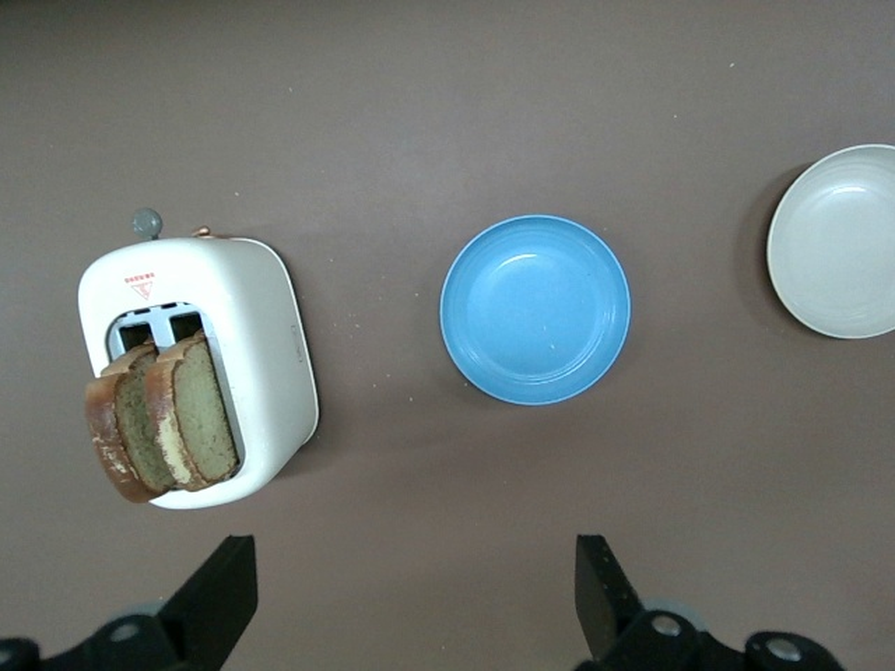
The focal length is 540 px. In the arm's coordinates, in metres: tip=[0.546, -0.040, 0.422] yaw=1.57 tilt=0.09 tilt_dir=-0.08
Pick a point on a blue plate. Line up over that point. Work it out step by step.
Blue plate: pixel (536, 299)
Spot straight below the gripper: (444, 332)
Gap right in the picture ≈ 0.098 m
Gap up in the picture ≈ 0.030 m
Picture right, in the arm's axes = (cos(yaw), sin(yaw)) = (cos(1.57), sin(1.57)) = (0.001, 1.000)
Picture up, in the arm's axes = (-sin(yaw), cos(yaw)) = (-1.000, 0.001)
Move = gap right × picture right + gap up × picture up = 0.098 × (0.001, 1.000) + 0.030 × (-1.000, 0.001) = (-0.030, 0.098) m
New position = tip + move = (0.546, -0.040) + (-0.030, 0.098) = (0.516, 0.058) m
Length of the move = √((-0.030)² + 0.098²) = 0.102 m
Already lined up (within 0.02 m)? 0.102 ≥ 0.02, so no
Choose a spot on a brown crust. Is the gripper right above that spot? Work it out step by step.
Brown crust: pixel (109, 448)
Spot straight below the gripper: (444, 332)
Gap right in the picture ≈ -0.224 m
Gap up in the picture ≈ -0.040 m
Picture right, in the arm's axes = (cos(yaw), sin(yaw)) = (cos(1.57), sin(1.57)) = (0.001, 1.000)
Picture up, in the arm's axes = (-sin(yaw), cos(yaw)) = (-1.000, 0.001)
Move = gap right × picture right + gap up × picture up = -0.224 × (0.001, 1.000) + (-0.040) × (-1.000, 0.001) = (0.040, -0.224) m
New position = tip + move = (0.546, -0.040) + (0.040, -0.224) = (0.586, -0.264) m
Length of the move = √(0.040² + (-0.224)²) = 0.228 m
Lined up (within 0.02 m)? 0.228 ≥ 0.02, so no
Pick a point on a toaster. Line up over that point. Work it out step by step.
Toaster: pixel (160, 290)
Spot straight below the gripper: (444, 332)
Gap right in the picture ≈ -0.218 m
Gap up in the picture ≈ 0.061 m
Picture right, in the arm's axes = (cos(yaw), sin(yaw)) = (cos(1.57), sin(1.57)) = (0.001, 1.000)
Picture up, in the arm's axes = (-sin(yaw), cos(yaw)) = (-1.000, 0.001)
Move = gap right × picture right + gap up × picture up = -0.218 × (0.001, 1.000) + 0.061 × (-1.000, 0.001) = (-0.061, -0.218) m
New position = tip + move = (0.546, -0.040) + (-0.061, -0.218) = (0.485, -0.258) m
Length of the move = √((-0.061)² + (-0.218)²) = 0.226 m
Already lined up (within 0.02 m)? 0.226 ≥ 0.02, so no
